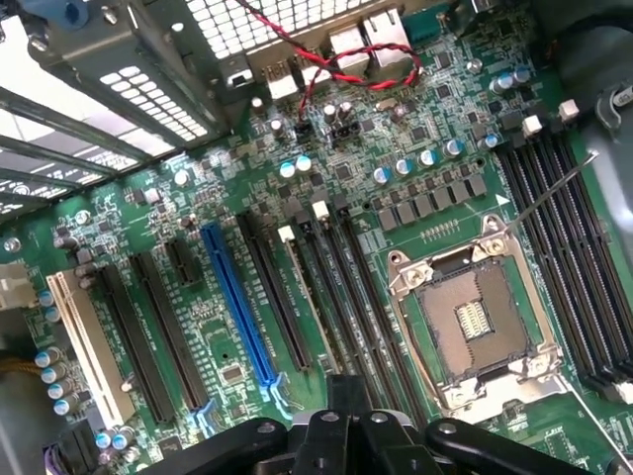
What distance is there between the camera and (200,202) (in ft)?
0.70

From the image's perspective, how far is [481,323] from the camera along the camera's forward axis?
8.44 inches

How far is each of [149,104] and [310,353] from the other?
0.14 meters

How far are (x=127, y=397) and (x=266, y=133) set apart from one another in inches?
6.40

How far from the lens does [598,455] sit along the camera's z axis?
21.6 centimetres

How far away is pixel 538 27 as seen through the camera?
21.0 centimetres

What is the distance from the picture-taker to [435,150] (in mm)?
212

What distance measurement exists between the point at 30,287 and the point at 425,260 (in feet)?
0.70

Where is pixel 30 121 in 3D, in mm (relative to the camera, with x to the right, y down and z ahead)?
(-96, -40, 129)

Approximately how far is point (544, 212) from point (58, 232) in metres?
0.26

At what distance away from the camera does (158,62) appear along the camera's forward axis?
121mm

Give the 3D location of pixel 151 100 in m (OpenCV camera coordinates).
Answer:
(-0.060, -0.052, 0.142)

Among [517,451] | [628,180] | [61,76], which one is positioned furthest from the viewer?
[628,180]

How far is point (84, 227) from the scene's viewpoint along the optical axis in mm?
212

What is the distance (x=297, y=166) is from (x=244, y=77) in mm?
50

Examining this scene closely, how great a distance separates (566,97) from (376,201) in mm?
119

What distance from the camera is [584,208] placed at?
208 millimetres

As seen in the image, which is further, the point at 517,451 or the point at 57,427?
the point at 57,427

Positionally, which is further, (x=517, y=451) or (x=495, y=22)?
(x=495, y=22)

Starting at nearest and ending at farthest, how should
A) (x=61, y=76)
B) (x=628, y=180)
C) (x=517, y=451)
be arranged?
(x=517, y=451)
(x=61, y=76)
(x=628, y=180)

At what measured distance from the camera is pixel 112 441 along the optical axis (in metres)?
0.21

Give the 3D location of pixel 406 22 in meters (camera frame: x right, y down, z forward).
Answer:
(0.047, -0.112, 0.197)
